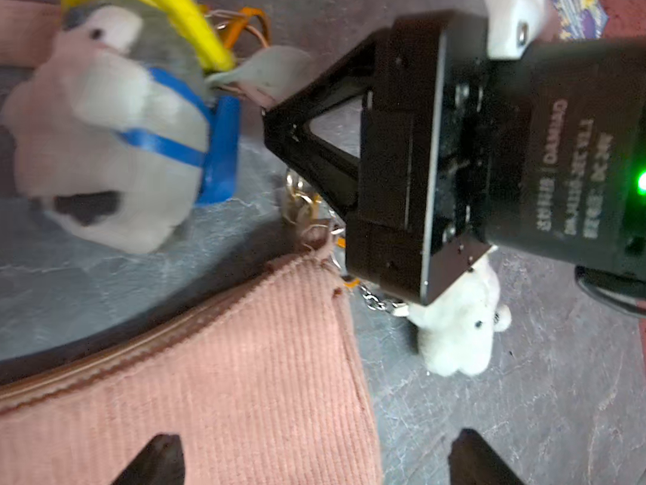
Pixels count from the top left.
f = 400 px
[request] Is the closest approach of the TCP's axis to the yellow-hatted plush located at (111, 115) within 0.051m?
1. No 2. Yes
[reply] 1. No
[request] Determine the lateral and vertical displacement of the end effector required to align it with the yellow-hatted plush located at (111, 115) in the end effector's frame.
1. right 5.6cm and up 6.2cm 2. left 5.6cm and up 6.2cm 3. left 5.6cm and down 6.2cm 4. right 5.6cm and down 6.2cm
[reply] 2. left 5.6cm and up 6.2cm
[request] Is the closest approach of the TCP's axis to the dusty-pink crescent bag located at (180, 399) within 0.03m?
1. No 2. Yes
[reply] 1. No
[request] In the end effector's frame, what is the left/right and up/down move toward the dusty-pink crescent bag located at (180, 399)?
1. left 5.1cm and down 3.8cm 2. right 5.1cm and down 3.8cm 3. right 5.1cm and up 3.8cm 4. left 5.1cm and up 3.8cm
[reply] 1. left 5.1cm and down 3.8cm
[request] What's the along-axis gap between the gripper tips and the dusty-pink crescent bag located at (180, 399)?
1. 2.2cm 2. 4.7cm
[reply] 2. 4.7cm
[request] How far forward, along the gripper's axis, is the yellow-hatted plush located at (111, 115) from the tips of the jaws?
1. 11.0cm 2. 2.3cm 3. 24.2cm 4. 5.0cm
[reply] 4. 5.0cm
